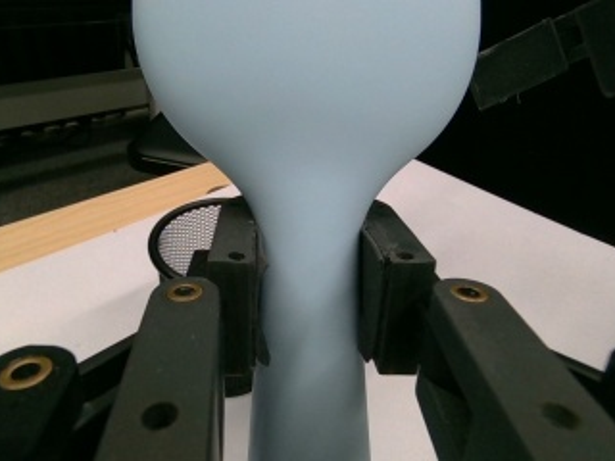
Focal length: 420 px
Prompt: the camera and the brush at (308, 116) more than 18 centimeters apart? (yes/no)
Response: no

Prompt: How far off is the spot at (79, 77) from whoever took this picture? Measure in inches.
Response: Roughly 57.4 inches from the viewpoint.

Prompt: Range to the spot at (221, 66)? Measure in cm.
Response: Looks like 7.8 centimeters.

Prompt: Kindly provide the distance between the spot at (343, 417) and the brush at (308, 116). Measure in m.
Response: Estimated: 0.065 meters.

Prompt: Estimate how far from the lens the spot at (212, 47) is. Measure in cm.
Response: It's roughly 7.6 centimeters from the lens.

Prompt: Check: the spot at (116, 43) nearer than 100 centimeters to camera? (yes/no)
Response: no

